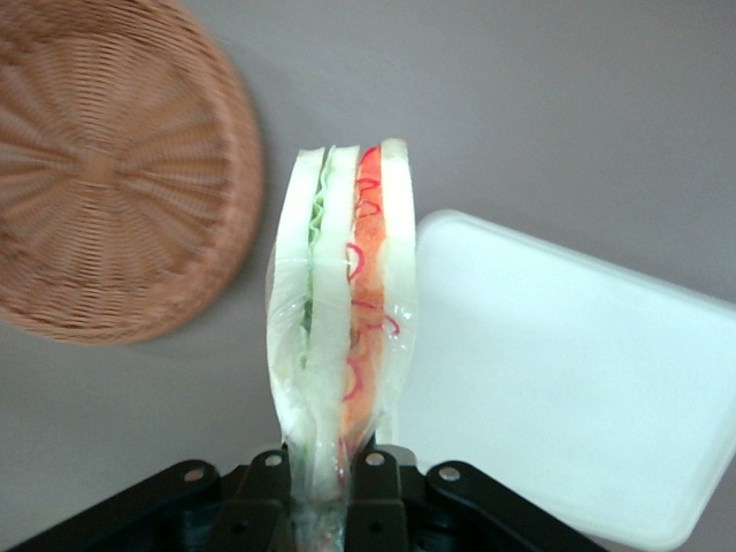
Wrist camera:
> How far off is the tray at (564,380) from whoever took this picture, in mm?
440 mm
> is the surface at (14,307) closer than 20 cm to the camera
no
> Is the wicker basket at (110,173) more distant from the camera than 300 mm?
yes
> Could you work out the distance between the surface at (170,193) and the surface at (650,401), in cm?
50 cm
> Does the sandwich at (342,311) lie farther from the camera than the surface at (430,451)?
no
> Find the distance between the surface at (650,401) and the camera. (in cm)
45 cm
